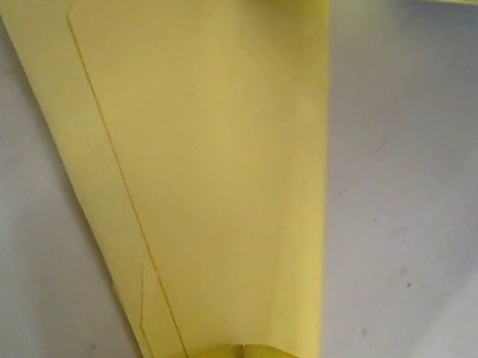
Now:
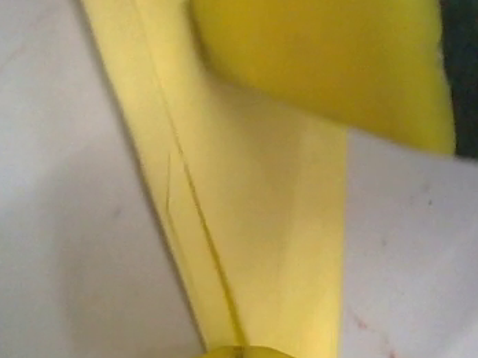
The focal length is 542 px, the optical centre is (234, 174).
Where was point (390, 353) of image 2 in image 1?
out of view
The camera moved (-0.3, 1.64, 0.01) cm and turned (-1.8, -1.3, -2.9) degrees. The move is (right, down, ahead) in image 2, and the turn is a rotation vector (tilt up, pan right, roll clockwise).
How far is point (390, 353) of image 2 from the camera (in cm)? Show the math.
Match in image 1: out of view, so can't triangulate
Depth by eye ≈ 11.8 cm
